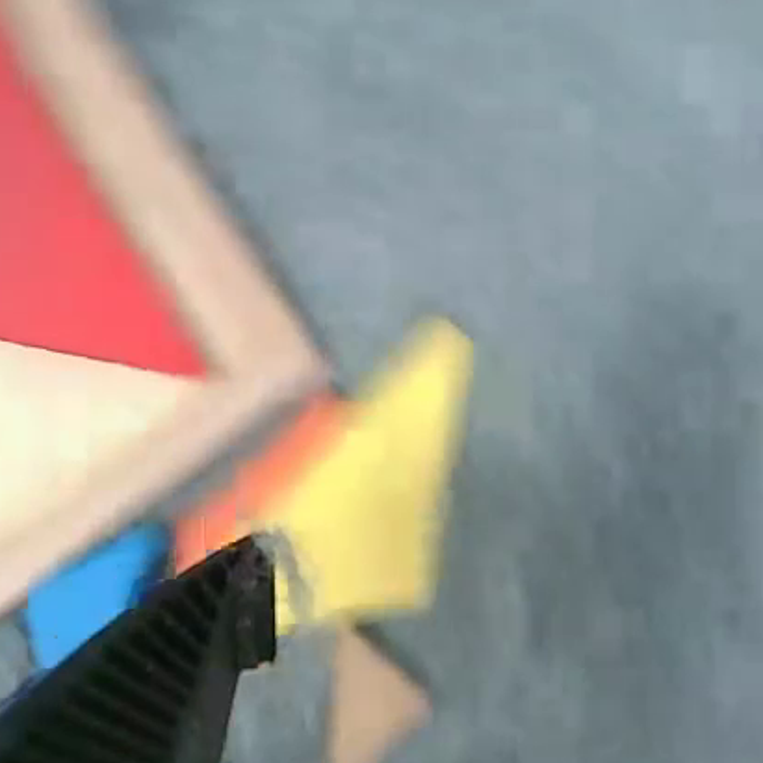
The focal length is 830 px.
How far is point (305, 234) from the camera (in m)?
0.191
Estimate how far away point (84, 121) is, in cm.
17.3
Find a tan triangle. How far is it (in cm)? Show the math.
Location: (372, 711)
Edge pixels: (331, 710), (428, 716)
Span in pixels = √((428 − 331)² + (716 − 710)²) = 97 px
True span ≈ 2.6 cm
Distance from the camera = focal length × true span ÷ span in pixels = 830 × 2.6 ÷ 97 = 22.2 cm
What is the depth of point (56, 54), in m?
0.169
